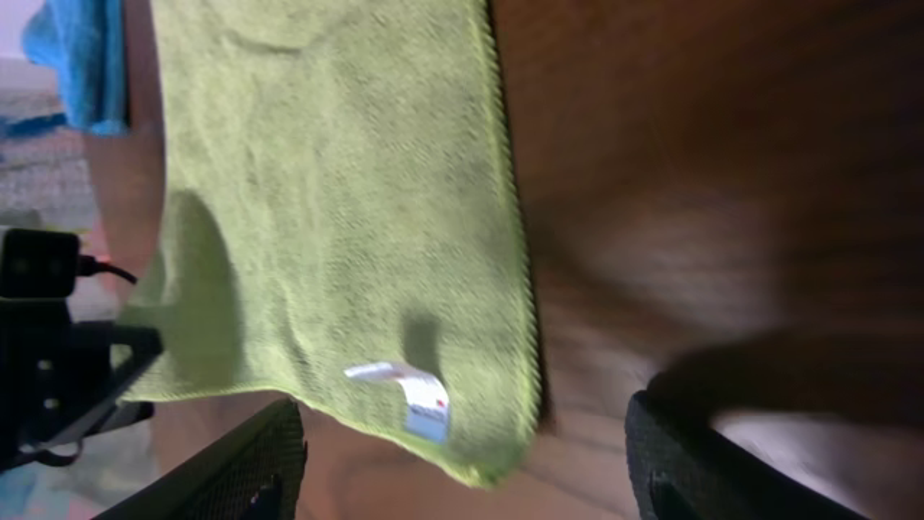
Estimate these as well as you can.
1. How far would the fingers have to move in a straight line to touch the white tag? Roughly is fine.
~5 centimeters.
2. How far would the fingers have to move in a straight line to touch the green cloth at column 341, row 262? Roughly is fine.
~9 centimeters.
